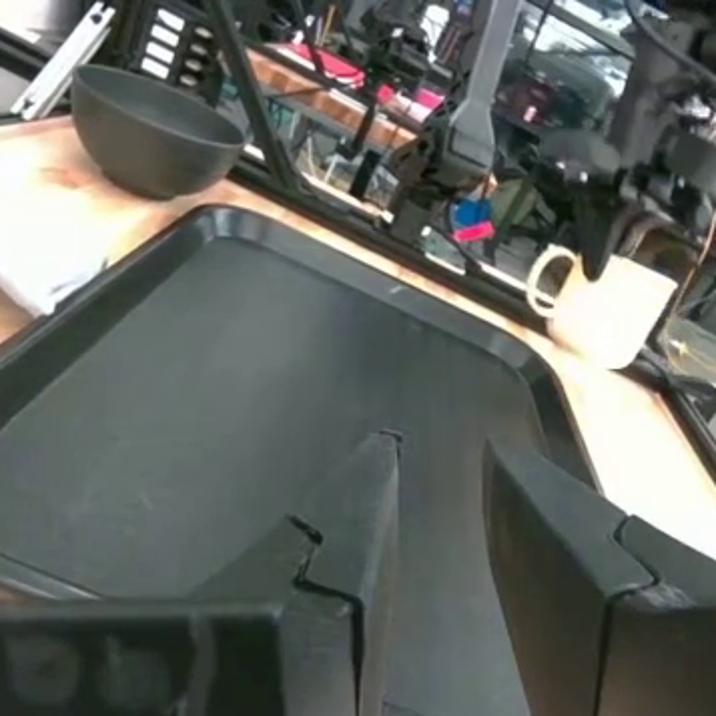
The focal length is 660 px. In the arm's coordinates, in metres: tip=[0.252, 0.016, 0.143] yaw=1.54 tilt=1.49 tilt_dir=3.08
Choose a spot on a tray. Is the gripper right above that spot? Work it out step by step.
Tray: pixel (125, 442)
Where the gripper would land: below the picture
Offset right in the picture ~ -0.082 m
Offset up in the picture ~ 0.171 m
Picture right, in the arm's axes = (cos(yaw), sin(yaw)) = (cos(1.54), sin(1.54)) = (0.031, 1.000)
Picture up, in the arm's axes = (-sin(yaw), cos(yaw)) = (-1.000, 0.031)
Move = offset right * picture right + offset up * picture up = -0.082 * (0.031, 1.000) + 0.171 * (-1.000, 0.031) = (-0.174, -0.077) m
Goal = tip + move = (0.252, 0.016) + (-0.174, -0.077) = (0.078, -0.061) m
Length of the move = sqrt((-0.174)**2 + (-0.077)**2) = 0.190 m
Lined up (within 0.02 m)? 0.190 >= 0.02, so no
